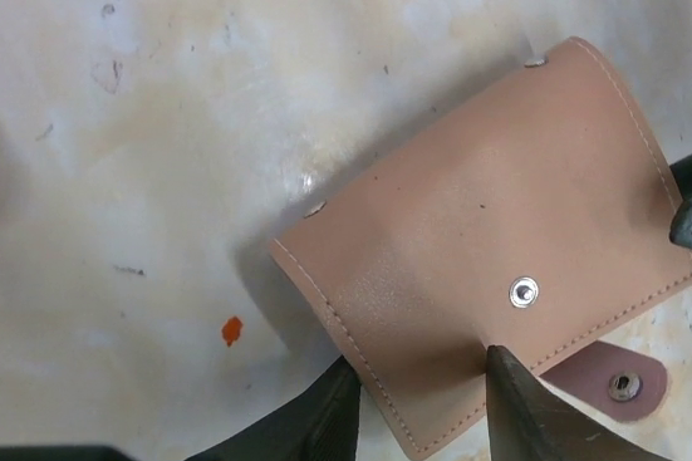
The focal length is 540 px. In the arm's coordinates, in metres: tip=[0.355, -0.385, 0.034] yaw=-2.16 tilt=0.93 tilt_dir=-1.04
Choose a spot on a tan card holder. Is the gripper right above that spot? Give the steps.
Tan card holder: at (490, 241)
Where the gripper would land: (427, 359)
Gap right in the picture ~ 0.010 m
Gap up in the picture ~ 0.032 m
Picture right, in the arm's axes = (cos(yaw), sin(yaw)) = (cos(-2.16), sin(-2.16)) = (-0.556, -0.831)
Picture up, in the arm's axes = (-sin(yaw), cos(yaw)) = (0.831, -0.556)
Move = gap right * picture right + gap up * picture up = 0.010 * (-0.556, -0.831) + 0.032 * (0.831, -0.556) = (0.021, -0.026) m
Target = tip + move = (0.355, -0.385) + (0.021, -0.026) = (0.376, -0.411) m
Length of the move = sqrt(0.021**2 + (-0.026)**2) = 0.033 m
Lined up (within 0.02 m)? 0.033 >= 0.02, so no
